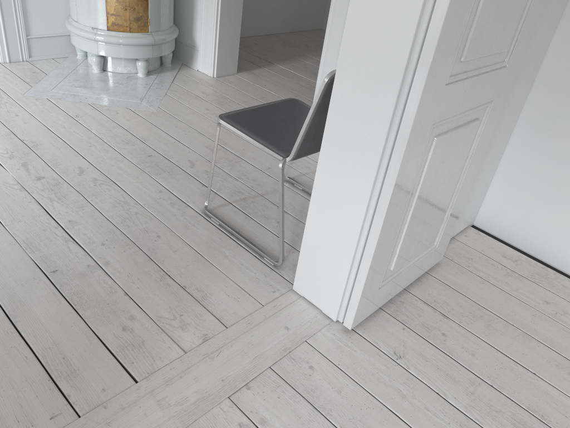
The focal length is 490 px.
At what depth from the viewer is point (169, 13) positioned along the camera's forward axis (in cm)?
349

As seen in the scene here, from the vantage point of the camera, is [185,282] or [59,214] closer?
[185,282]

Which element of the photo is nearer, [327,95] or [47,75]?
[327,95]

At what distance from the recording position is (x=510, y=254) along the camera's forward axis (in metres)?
2.30

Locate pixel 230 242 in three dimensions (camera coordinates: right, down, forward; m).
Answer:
(-0.23, 0.13, 2.08)

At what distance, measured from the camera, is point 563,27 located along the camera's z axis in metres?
1.98

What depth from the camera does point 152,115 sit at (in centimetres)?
303

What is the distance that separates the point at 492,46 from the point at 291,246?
1091mm

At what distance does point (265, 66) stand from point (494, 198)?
2433 mm

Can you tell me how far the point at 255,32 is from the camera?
4.93m

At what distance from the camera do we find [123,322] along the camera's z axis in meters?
1.63

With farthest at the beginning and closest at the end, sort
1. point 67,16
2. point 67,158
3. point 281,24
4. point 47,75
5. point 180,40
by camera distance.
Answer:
point 281,24, point 180,40, point 67,16, point 47,75, point 67,158

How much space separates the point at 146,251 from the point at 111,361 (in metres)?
0.54

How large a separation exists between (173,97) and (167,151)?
788 millimetres

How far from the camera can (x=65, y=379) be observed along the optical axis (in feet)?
4.68

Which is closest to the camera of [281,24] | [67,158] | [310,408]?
[310,408]

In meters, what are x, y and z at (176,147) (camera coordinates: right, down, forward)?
(-0.60, -0.35, 2.72)

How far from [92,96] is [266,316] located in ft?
6.96

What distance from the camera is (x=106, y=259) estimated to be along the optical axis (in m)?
1.87

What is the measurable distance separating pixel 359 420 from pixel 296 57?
145 inches

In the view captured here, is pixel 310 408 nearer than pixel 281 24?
Yes

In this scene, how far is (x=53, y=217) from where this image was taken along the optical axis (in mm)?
2049

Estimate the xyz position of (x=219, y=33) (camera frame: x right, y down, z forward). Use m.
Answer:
(-0.48, -1.30, 3.59)
